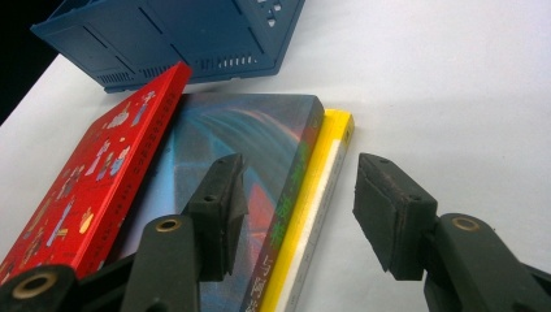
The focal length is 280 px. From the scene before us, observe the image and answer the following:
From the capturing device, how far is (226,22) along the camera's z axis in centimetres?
20.6

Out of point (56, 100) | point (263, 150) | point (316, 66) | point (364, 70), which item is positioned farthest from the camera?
point (56, 100)

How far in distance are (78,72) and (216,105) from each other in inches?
15.10

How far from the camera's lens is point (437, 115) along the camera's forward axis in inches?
6.35

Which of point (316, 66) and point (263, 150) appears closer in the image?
point (263, 150)

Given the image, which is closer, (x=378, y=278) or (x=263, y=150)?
(x=378, y=278)

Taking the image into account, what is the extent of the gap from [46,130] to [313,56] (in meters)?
0.376

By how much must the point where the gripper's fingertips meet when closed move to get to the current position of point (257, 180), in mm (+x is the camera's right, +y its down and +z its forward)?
(-18, 6, 35)

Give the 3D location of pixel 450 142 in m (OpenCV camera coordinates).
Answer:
(0.094, -0.008, 0.150)

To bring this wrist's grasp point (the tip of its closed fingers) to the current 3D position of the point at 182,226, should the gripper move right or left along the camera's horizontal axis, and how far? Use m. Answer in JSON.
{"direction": "left", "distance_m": 0.031}

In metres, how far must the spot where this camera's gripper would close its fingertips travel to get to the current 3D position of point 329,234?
0.056

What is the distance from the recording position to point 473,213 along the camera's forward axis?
0.129 metres

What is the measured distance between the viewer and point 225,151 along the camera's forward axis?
16.6 centimetres

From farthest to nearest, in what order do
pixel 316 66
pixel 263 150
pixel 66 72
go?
pixel 66 72 > pixel 316 66 > pixel 263 150

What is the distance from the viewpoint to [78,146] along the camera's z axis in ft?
0.951

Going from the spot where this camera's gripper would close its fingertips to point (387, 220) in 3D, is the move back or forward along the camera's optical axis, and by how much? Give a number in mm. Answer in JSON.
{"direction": "back", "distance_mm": 38}

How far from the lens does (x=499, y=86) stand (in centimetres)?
15.5

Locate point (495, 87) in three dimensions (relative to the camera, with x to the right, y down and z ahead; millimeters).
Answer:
(122, -38, 155)

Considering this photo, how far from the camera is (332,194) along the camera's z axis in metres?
0.161

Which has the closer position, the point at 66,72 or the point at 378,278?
the point at 378,278

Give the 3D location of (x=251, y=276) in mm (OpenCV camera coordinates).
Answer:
(-10, 53, 124)

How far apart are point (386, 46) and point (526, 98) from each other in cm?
9.1

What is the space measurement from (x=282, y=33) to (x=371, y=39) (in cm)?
7.5

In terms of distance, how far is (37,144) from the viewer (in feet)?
1.207

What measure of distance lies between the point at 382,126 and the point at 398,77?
0.040 m

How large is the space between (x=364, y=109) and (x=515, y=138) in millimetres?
78

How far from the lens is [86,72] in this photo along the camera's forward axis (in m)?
0.333
